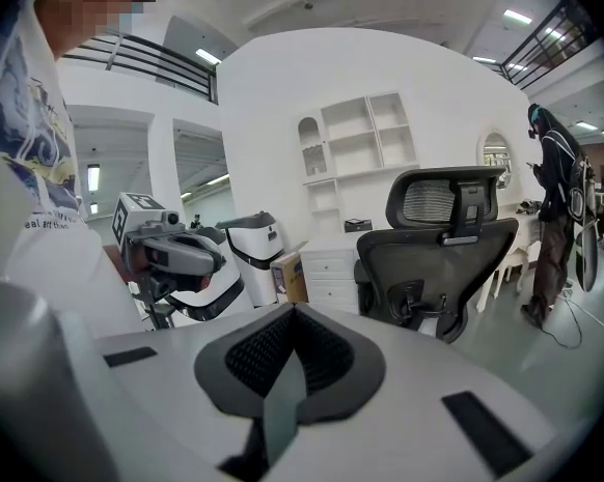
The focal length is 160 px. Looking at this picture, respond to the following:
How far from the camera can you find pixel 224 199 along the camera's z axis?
421.8cm

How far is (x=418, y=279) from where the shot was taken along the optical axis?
46.1 centimetres

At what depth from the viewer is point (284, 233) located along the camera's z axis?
5.905ft

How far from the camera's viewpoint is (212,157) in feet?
9.809

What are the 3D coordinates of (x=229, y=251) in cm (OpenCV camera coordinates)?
(-50.4, 7.8, 103.5)

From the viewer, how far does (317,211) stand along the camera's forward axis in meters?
1.474

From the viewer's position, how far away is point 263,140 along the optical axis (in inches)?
62.14

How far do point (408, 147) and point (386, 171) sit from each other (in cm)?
29.2

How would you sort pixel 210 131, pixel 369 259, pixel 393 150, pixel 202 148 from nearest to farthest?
1. pixel 369 259
2. pixel 393 150
3. pixel 210 131
4. pixel 202 148

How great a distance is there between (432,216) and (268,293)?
4.256 ft

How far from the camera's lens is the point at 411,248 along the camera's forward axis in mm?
383

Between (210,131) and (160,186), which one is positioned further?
(210,131)

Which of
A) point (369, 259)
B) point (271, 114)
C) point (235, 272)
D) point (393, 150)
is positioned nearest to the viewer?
point (369, 259)

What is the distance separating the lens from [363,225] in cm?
135.4

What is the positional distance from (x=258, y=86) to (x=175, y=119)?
109.0cm

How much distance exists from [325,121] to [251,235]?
4.170ft

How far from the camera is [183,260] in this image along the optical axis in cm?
15.3

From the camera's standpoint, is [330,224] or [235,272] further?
[330,224]

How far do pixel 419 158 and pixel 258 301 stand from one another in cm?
179.9

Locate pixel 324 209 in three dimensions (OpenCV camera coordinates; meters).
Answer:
(0.210, -0.291, 1.435)

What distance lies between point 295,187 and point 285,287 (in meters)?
1.018

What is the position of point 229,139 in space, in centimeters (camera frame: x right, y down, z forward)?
(-98.8, -138.3, 176.2)

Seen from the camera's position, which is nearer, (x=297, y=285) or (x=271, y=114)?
(x=297, y=285)
